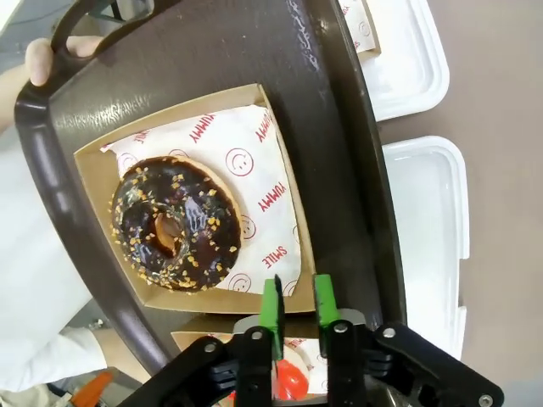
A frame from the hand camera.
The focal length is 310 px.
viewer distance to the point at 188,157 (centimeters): 16.6
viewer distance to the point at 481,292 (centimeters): 40.3
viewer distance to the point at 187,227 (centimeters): 16.4
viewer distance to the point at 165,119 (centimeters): 16.5
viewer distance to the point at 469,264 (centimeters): 39.2
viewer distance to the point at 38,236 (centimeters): 39.3
